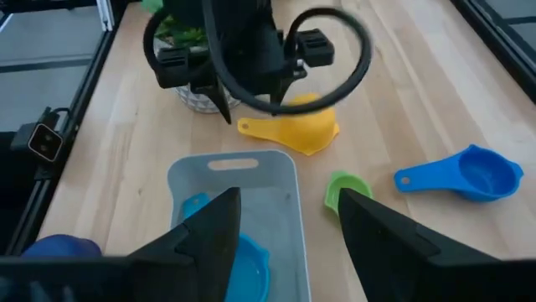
Input: The dark blue-purple measuring cup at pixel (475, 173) would end up on which side, right or left, if the picture were turned through 180°?
Output: left
Input: Which side of the frame should the arm head for if it wants to touch the dark blue-purple measuring cup: left or right?
Output: right
